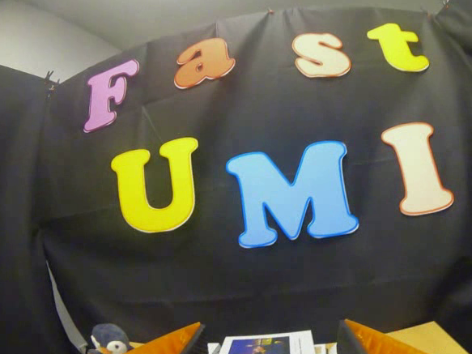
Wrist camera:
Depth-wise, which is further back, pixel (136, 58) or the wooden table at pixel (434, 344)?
pixel (136, 58)
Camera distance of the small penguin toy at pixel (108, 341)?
approximately 18.2 inches
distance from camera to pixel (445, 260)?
approximately 22.3 inches
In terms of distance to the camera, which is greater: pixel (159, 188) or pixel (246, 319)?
pixel (159, 188)
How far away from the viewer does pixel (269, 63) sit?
approximately 33.9 inches
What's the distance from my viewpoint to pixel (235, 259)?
approximately 30.5 inches
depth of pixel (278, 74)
approximately 33.1 inches
